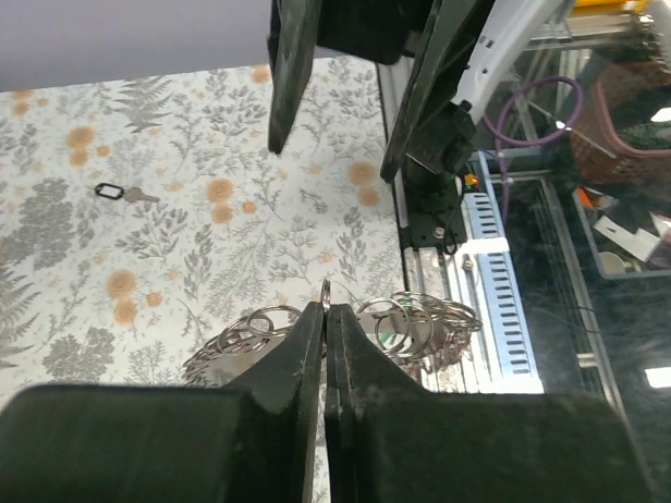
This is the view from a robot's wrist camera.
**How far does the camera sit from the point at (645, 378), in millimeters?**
The camera is 457 millimeters from the point at (645, 378).

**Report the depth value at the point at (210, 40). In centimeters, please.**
It's about 71.4 centimeters away.

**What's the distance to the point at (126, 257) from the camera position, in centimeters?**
56.8 centimeters or so.

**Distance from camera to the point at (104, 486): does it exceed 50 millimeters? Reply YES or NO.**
NO.

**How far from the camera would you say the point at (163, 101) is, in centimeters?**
I'd estimate 68.9 centimeters.

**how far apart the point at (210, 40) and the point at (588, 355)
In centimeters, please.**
Roughly 72.6 centimeters.

